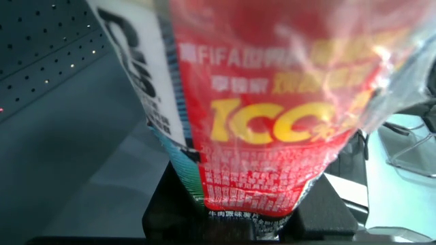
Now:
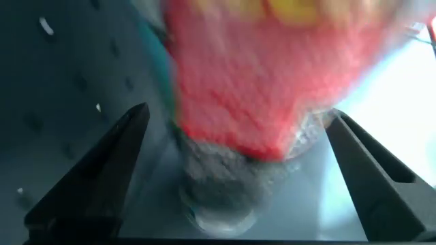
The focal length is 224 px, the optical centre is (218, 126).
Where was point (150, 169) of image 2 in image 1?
[43, 97]
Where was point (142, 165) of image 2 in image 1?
[38, 94]
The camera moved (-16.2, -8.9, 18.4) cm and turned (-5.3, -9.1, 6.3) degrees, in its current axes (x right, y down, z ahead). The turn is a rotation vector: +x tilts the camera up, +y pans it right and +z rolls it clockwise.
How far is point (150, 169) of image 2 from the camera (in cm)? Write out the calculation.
In image 1: (43, 97)
Lens distortion: small
Corrected for the turn = (43, 97) rotated by (5.3, 9.1, -6.3) degrees = (90, 96)
Disparity in y = 96 - 169 = -73 px
Pixels from centre = 96 - 126 = -30 px
Depth = (focal length * move down - pixels from centre * move ahead) / disparity = (224 * (-8.9) - (-30) * 18.4) / (-73) = (-1993.6 - (-552)) / (-73) = -1441.6 / (-73) = 19.7 cm
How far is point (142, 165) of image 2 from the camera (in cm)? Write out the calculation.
In image 1: (38, 94)
Lens distortion: small
Corrected for the turn = (38, 94) rotated by (5.3, 9.1, -6.3) degrees = (85, 93)
Disparity in y = 93 - 165 = -72 px
Pixels from centre = 93 - 126 = -33 px
Depth = (focal length * move down - pixels from centre * move ahead) / disparity = (224 * (-8.9) - (-33) * 18.4) / (-72) = (-1993.6 - (-607.2)) / (-72) = -1386.4 / (-72) = 19.3 cm
